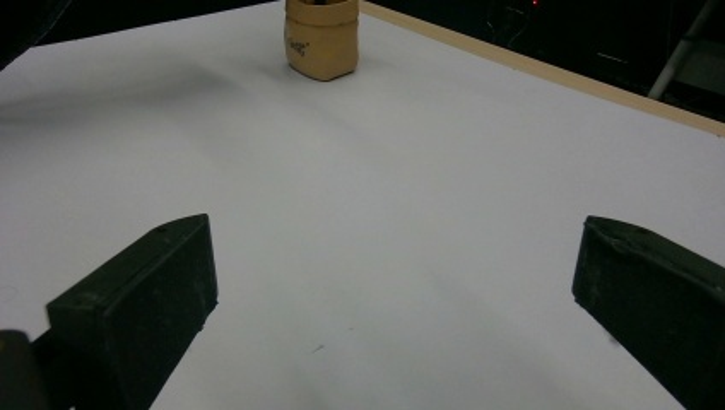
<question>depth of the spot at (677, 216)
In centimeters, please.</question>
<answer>Estimated at 25.4 cm.</answer>
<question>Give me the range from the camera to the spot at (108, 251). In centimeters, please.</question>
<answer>Roughly 22.6 cm.</answer>
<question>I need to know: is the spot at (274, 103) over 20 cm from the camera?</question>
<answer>Yes</answer>
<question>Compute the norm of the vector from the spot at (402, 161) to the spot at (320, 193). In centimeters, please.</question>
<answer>Roughly 7.4 cm.</answer>
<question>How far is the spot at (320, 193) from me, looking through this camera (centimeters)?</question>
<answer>Depth: 26.8 cm.</answer>
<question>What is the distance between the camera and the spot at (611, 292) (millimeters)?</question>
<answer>The spot at (611, 292) sits about 80 mm away.</answer>
